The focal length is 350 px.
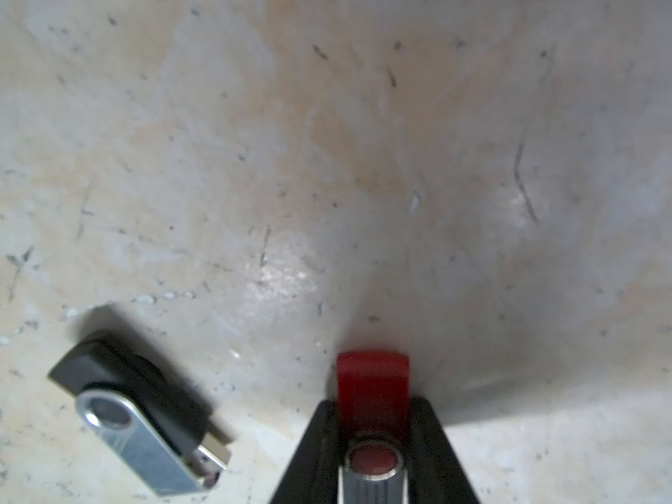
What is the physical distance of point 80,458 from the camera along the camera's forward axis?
0.125 meters

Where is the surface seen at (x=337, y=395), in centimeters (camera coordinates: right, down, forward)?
(0.1, 3.2, 8.7)

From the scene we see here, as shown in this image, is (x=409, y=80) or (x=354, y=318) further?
(x=354, y=318)

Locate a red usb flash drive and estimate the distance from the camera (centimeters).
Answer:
(371, 385), 8.4 centimeters

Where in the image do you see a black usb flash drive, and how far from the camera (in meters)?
[143,403], 0.090 meters

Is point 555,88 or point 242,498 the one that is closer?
point 555,88

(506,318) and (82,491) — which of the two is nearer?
(506,318)

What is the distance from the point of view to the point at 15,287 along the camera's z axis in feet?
0.304

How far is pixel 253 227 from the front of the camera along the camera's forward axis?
75mm

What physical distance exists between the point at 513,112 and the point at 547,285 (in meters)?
0.035

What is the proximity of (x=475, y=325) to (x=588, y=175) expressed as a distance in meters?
0.037

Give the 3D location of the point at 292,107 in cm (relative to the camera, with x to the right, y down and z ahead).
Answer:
(-0.8, -2.5, 6.2)

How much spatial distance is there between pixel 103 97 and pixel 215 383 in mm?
69

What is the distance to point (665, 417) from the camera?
84 mm

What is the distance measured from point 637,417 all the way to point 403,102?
0.303 feet

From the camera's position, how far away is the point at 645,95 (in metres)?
0.053

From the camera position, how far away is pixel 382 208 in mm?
69

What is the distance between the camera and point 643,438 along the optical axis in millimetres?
88

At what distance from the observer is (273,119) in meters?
0.064
